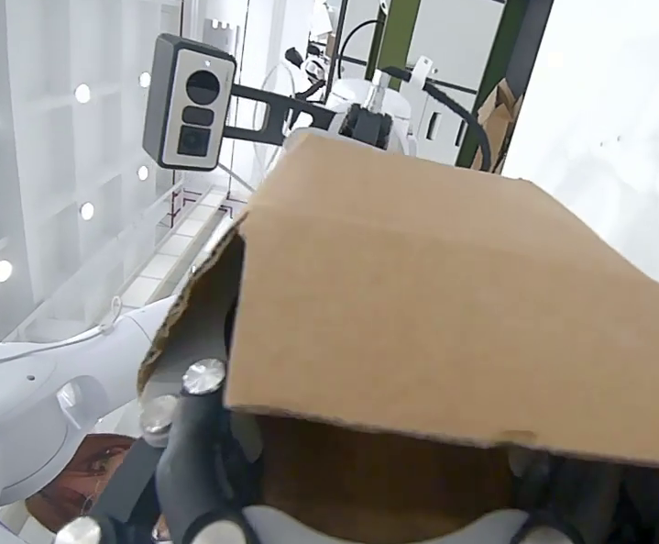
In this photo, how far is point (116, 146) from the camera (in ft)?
18.148

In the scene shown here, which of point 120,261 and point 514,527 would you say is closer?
point 514,527

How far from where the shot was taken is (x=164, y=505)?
74 millimetres

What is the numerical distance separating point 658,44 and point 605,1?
0.109 metres

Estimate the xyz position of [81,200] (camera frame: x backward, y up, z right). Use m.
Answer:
(-5.153, 0.782, -2.702)

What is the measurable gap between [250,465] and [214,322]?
31mm

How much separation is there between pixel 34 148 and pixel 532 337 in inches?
209.18

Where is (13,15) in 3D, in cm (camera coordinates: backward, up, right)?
(-383.9, 214.5, -266.2)

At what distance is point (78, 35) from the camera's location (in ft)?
15.018

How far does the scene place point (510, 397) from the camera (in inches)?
2.47

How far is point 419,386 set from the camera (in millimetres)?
63

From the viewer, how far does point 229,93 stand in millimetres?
248

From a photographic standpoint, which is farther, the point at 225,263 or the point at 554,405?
the point at 225,263

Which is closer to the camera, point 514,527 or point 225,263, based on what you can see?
point 514,527

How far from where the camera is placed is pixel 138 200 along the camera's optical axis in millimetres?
6141

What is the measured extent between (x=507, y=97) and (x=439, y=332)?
1056 mm

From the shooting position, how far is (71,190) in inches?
197.40

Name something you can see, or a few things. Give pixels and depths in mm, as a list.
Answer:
- carton (452, 313): 74 mm
